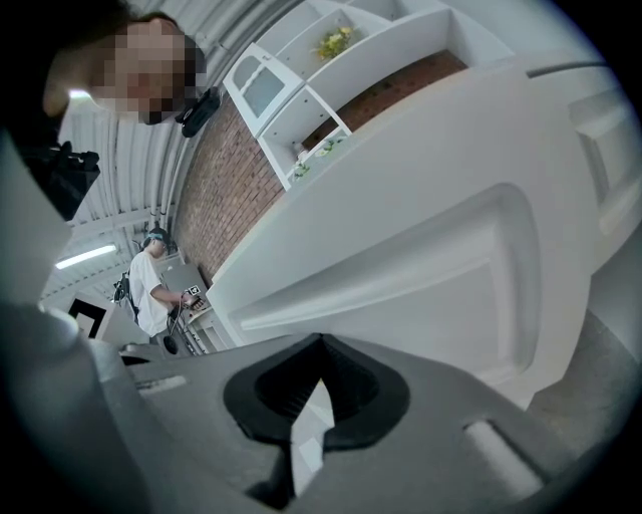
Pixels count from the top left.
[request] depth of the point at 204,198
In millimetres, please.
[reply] 1368 mm.
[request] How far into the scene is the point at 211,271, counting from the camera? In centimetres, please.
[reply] 172.2 cm.
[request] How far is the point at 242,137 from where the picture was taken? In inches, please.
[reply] 36.3 in.
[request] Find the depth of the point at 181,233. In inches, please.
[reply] 79.5 in.
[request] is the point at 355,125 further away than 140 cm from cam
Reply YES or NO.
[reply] NO.
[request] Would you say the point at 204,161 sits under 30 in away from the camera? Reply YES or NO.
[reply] NO.
